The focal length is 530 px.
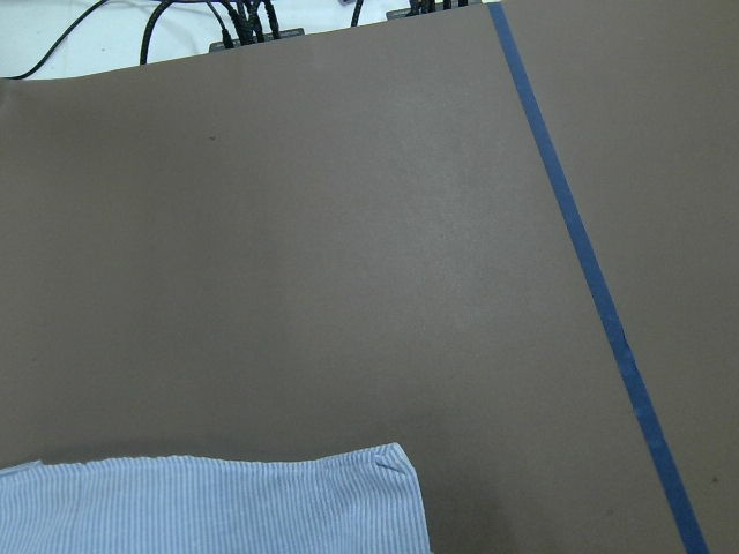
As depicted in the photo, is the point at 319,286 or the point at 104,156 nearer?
the point at 319,286

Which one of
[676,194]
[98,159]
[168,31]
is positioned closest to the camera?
[676,194]

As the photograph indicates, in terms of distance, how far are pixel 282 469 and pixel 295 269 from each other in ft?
0.370

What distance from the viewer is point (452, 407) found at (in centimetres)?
28.1

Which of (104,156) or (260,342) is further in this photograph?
(104,156)

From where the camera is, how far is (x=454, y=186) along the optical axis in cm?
33.7

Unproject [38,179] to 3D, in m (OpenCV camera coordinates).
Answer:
(-0.223, -0.064, 0.358)

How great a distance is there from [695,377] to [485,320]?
0.112m

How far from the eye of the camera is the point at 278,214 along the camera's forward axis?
336mm

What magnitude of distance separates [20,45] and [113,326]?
0.431m

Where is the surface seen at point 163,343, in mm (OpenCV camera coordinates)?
(-119, 39, 305)

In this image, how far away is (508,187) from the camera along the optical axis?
1.095ft

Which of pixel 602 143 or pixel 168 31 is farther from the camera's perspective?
pixel 168 31

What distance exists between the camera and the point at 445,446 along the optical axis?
274mm

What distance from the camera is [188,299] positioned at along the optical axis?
31.6 centimetres

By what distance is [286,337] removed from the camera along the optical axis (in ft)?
0.992

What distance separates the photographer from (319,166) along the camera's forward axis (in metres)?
0.349

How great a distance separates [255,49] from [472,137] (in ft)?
0.577

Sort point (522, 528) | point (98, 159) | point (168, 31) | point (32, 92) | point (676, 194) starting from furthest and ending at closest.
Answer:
point (168, 31), point (32, 92), point (98, 159), point (676, 194), point (522, 528)

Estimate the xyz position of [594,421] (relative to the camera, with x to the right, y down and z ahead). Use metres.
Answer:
(0.115, 0.075, 0.274)

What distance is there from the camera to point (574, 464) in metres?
0.267

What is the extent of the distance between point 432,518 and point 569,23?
0.346m

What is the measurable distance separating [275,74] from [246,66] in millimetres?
24
